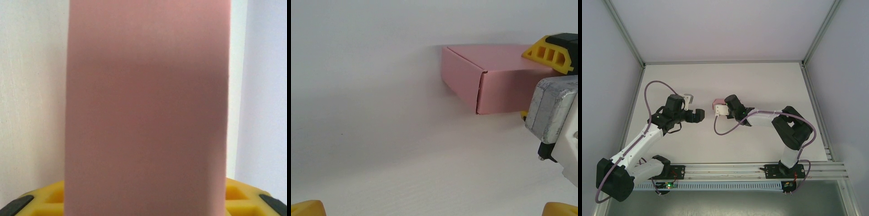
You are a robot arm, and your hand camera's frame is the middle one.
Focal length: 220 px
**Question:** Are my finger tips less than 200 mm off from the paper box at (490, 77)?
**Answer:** Yes.

